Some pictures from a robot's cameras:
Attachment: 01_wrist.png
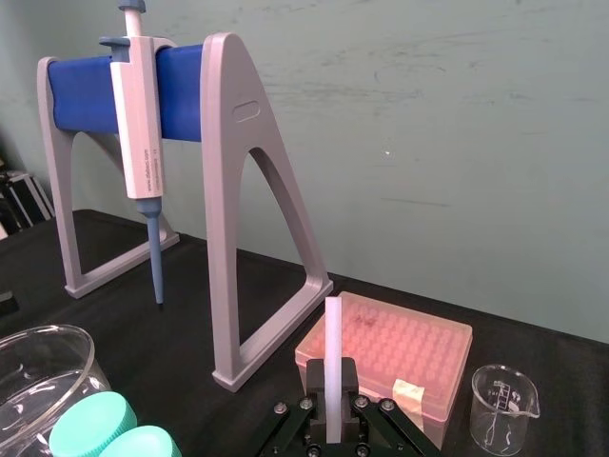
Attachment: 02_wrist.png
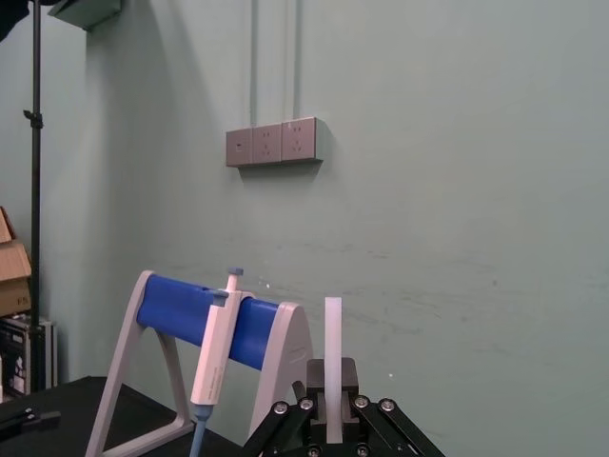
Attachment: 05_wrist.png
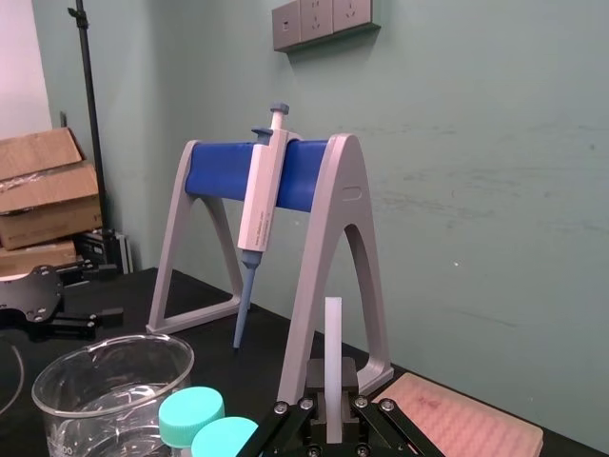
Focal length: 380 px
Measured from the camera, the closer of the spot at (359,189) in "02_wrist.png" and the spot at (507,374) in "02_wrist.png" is the spot at (507,374) in "02_wrist.png".
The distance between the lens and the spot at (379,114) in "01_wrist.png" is 62 centimetres.
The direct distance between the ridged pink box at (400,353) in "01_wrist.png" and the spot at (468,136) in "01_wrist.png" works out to 41 centimetres.
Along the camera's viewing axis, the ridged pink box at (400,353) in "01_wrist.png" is 28 centimetres out.
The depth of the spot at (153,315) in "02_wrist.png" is 51 centimetres.
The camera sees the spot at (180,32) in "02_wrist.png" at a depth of 107 centimetres.
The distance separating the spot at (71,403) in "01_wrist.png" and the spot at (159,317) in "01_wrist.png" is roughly 23 centimetres.
